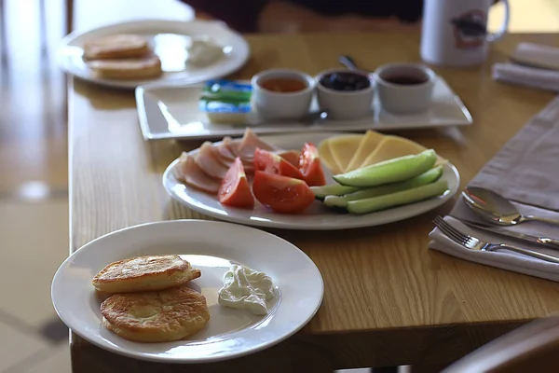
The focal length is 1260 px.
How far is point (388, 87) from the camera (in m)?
1.329
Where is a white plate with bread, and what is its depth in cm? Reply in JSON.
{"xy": [182, 291], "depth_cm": 97.2}
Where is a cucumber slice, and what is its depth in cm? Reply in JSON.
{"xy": [386, 188], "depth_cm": 111.8}
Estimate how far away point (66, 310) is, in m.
0.947
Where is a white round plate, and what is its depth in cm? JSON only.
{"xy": [314, 211], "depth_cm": 111.6}
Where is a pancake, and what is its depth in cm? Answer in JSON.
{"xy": [144, 274], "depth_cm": 96.1}
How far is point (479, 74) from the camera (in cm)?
148.9
